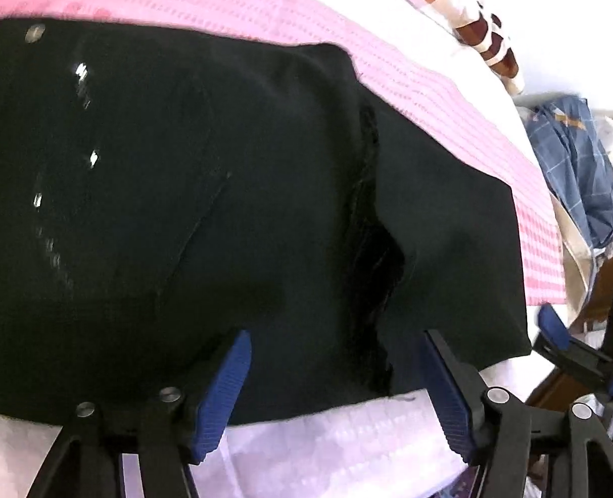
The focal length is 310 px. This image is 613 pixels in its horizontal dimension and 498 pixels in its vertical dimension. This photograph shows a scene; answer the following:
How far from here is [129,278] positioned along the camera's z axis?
0.11 m

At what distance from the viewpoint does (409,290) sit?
0.19 meters

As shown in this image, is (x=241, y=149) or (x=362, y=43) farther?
(x=362, y=43)

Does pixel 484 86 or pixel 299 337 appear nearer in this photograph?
pixel 299 337

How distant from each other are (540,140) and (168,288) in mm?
957

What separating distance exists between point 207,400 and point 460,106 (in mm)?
412

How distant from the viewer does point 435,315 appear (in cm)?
19.9

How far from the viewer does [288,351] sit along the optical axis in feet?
0.46

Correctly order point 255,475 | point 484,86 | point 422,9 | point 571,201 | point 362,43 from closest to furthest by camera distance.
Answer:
point 255,475 < point 362,43 < point 422,9 < point 484,86 < point 571,201

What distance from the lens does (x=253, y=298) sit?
0.14 m

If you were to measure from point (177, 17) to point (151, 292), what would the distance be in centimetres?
18.2

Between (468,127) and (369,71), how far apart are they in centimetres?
17.1

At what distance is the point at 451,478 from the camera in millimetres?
155

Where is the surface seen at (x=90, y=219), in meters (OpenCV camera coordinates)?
(-0.084, -0.011, 0.099)

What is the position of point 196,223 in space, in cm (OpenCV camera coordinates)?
(-4.7, -1.1, 12.5)

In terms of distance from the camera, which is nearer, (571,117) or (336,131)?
(336,131)

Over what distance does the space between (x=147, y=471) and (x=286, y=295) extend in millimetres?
104

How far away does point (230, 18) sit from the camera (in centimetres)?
17.8

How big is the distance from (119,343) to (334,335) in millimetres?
103

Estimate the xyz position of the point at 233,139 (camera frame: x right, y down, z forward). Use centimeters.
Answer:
(-3.6, -5.2, 13.9)

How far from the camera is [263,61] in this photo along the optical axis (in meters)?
0.16

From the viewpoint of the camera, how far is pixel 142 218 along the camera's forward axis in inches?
4.39

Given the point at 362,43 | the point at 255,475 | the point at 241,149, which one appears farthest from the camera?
the point at 362,43
